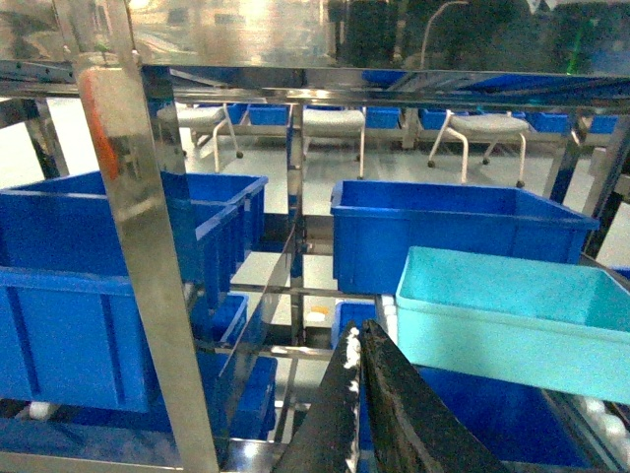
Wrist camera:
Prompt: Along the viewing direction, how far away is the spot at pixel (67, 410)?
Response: 47.2 centimeters

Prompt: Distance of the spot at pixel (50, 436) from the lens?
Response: 42.1 centimeters

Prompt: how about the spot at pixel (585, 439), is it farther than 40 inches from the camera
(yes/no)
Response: no

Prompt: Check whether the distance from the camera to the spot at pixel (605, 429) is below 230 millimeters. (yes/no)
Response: no

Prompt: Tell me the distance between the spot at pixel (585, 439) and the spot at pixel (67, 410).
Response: 62.2 centimeters

